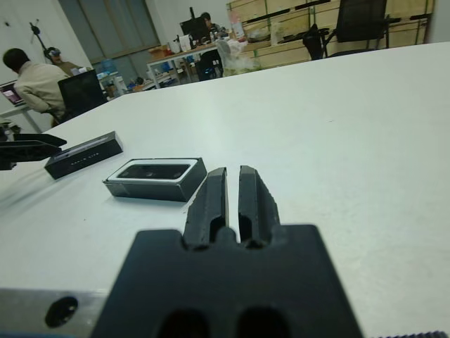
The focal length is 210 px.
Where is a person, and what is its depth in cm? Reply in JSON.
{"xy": [35, 80], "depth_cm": 177.1}
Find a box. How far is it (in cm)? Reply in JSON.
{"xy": [155, 184], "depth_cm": 20.4}
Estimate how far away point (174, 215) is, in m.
0.193
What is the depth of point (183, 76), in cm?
408.4
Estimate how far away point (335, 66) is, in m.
0.471
